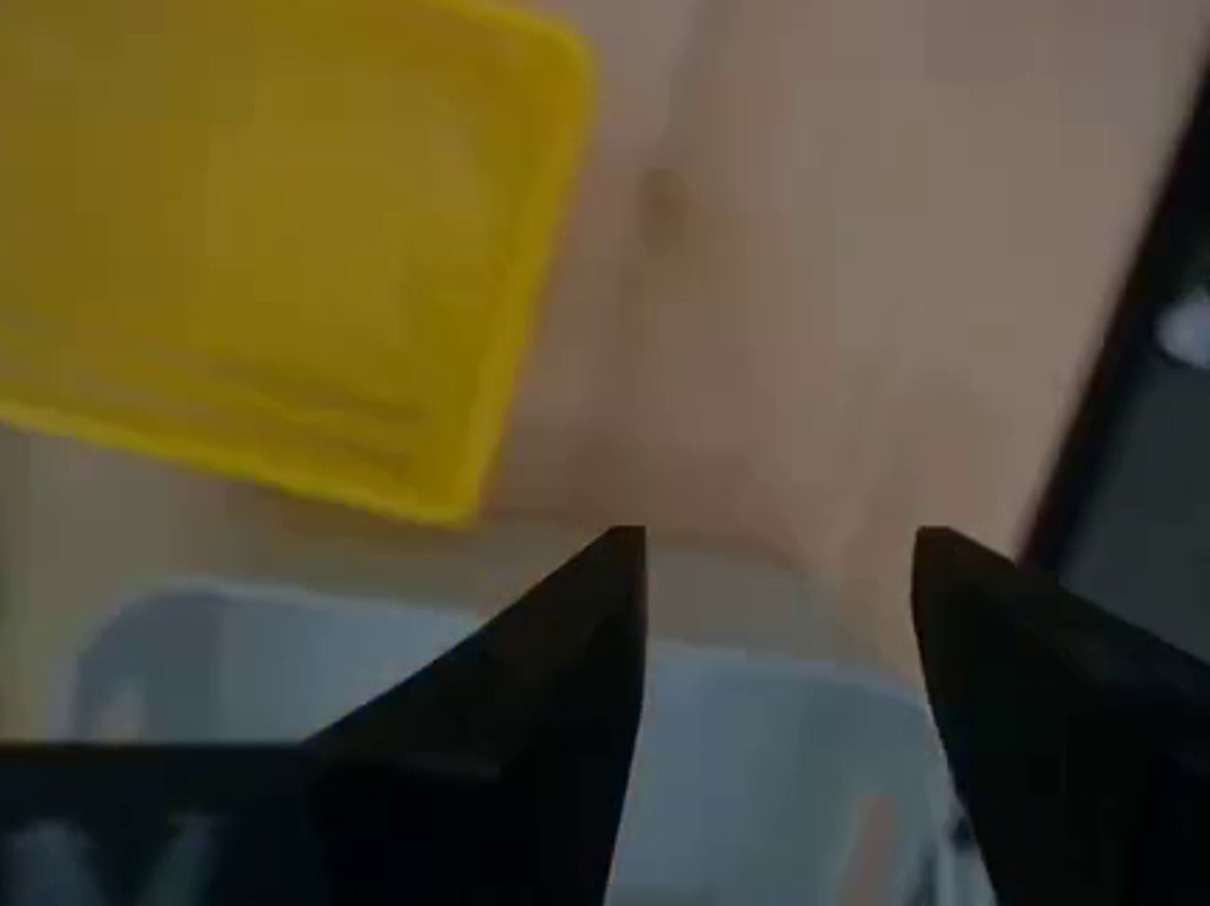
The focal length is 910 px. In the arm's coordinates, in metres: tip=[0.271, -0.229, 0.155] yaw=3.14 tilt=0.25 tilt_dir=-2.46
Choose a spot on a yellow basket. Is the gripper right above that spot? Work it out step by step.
Yellow basket: pixel (194, 138)
Going straight down, the gripper lands at: (636, 372)
Error right in the picture ≈ -0.113 m
Error up in the picture ≈ 0.066 m
Picture right, in the arm's axes = (cos(yaw), sin(yaw)) = (cos(3.14), sin(3.14)) = (-1.000, 0.002)
Picture up, in the arm's axes = (-sin(yaw), cos(yaw)) = (-0.002, -1.000)
Move = error right · picture right + error up · picture up = -0.113 · (-1.000, 0.002) + 0.066 · (-0.002, -1.000) = (0.113, -0.066) m
Target = tip + move = (0.271, -0.229) + (0.113, -0.066) = (0.384, -0.295) m
Length of the move = √(0.113² + (-0.066)²) = 0.131 m
Lined up (within 0.02 m)? 0.131 ≥ 0.02, so no
